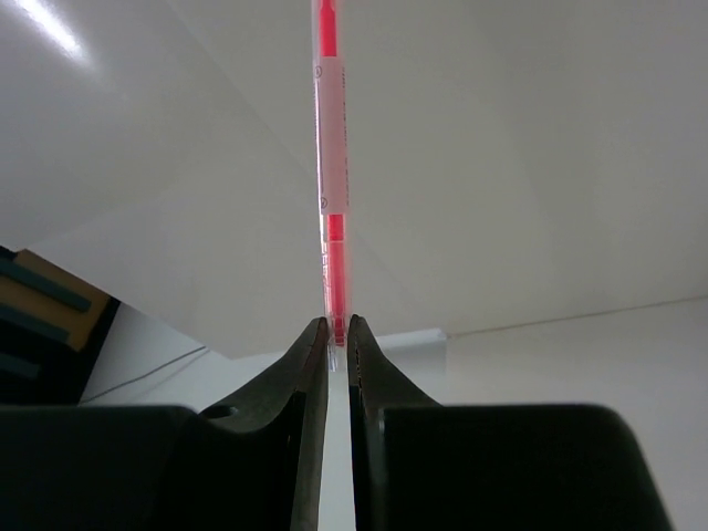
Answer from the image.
> Depth reading at point x=229, y=406?
Estimated at 3.0 inches.
> How far into the scene is point x=89, y=368, counting from the camera?
It's about 86.1 inches away.
> I'd like the distance from the camera to point x=455, y=402.
Looks like 36.0 inches.
> Which is closest to the camera between point x=333, y=127 and point x=455, y=96?
I'd say point x=333, y=127.
